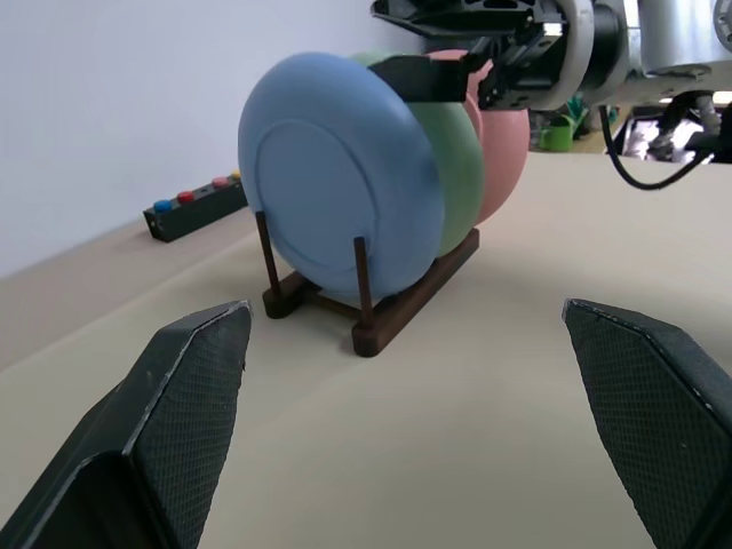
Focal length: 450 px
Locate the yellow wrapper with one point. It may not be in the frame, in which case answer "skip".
skip

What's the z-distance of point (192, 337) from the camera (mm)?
About 73mm

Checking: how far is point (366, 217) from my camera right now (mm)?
About 304mm

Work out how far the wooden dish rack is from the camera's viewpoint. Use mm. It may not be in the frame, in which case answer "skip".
About 377mm

